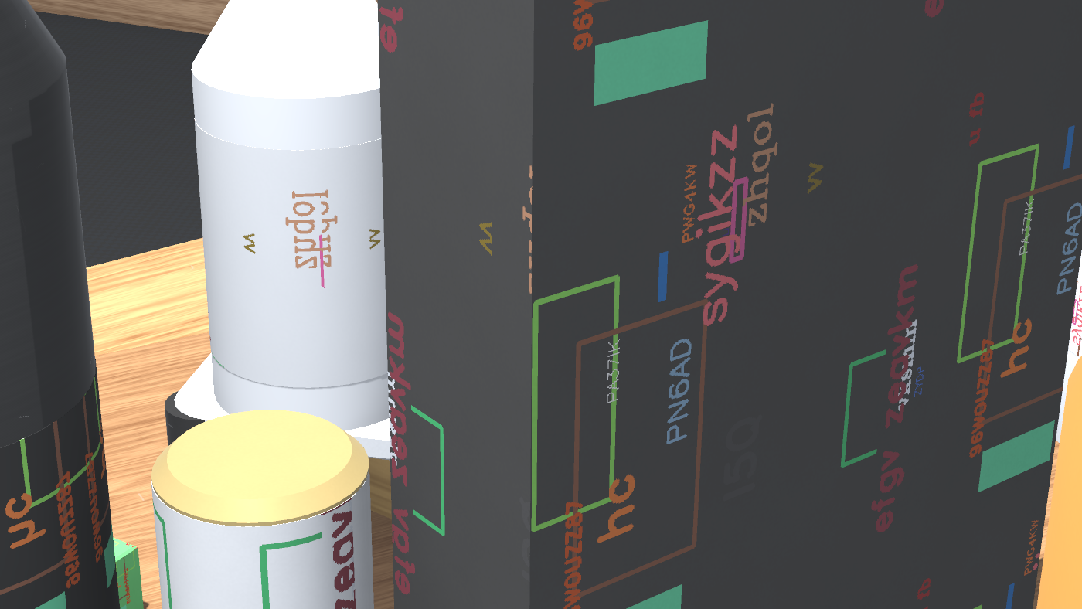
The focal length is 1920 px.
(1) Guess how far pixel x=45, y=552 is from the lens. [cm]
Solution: roughly 45.0 cm
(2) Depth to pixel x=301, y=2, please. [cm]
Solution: roughly 51.8 cm
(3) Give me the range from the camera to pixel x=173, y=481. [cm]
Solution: roughly 45.8 cm
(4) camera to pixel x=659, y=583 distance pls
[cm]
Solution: roughly 45.2 cm
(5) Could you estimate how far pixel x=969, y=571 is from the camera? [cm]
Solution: roughly 53.4 cm
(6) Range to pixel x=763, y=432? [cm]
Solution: roughly 45.7 cm
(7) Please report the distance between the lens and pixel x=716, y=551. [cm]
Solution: roughly 46.1 cm
